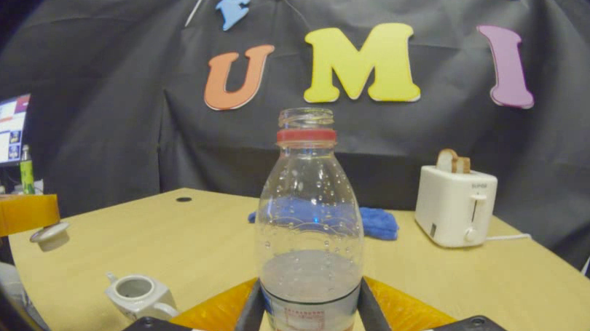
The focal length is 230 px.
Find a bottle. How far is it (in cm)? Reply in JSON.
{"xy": [309, 226], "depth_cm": 10.1}
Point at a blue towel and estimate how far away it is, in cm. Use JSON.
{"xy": [381, 228], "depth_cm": 49.0}
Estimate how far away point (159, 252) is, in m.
0.329
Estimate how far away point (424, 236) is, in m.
0.472
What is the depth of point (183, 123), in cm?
96.5
